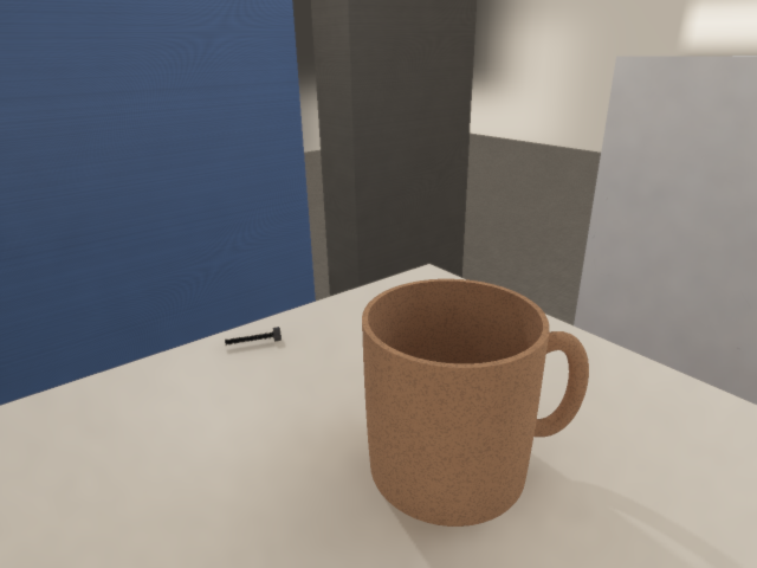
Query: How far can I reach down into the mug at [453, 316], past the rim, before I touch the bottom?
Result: 0.088 meters
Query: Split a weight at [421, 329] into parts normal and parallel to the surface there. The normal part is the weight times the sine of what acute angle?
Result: 0°
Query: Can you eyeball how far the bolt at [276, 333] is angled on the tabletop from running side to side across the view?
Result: 17°
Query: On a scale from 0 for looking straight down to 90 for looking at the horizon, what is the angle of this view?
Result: 65°
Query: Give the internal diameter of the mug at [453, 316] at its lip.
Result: 0.084 meters
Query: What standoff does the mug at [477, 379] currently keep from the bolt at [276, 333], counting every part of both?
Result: 0.133 meters
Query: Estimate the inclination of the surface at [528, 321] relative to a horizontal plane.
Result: 90°
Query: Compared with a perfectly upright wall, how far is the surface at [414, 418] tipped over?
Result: 0°
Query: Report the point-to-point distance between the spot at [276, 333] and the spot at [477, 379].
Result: 0.230 meters
